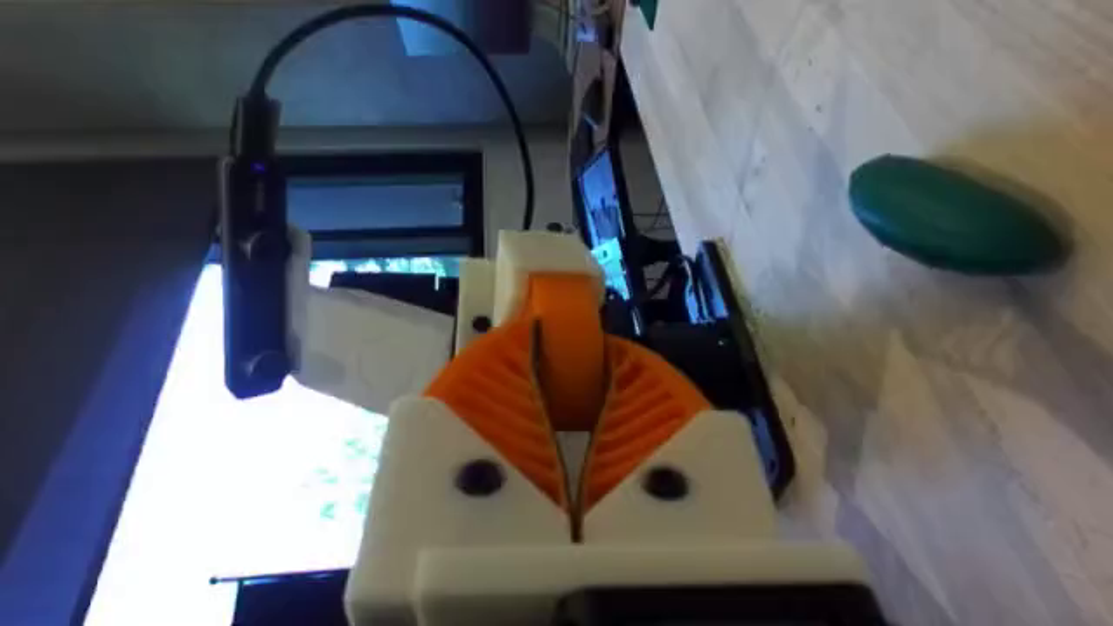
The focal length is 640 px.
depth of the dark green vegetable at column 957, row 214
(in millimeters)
Close to 202 millimeters.
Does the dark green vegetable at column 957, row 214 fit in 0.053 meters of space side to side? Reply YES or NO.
YES
